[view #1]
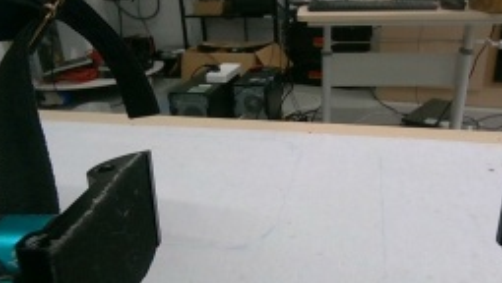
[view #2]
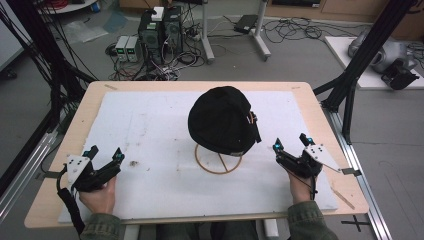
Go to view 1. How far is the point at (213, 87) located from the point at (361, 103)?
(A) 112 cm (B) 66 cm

A

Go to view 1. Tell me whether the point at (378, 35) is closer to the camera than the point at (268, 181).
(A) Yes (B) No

B

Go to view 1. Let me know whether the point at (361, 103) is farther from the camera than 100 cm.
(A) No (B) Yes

B

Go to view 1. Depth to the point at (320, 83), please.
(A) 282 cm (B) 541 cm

A

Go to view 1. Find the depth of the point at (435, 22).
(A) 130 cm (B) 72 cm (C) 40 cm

A

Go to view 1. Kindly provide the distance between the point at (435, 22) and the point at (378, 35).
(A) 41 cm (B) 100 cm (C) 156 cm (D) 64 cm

B

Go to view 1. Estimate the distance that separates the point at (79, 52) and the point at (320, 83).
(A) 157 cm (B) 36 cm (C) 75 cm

A

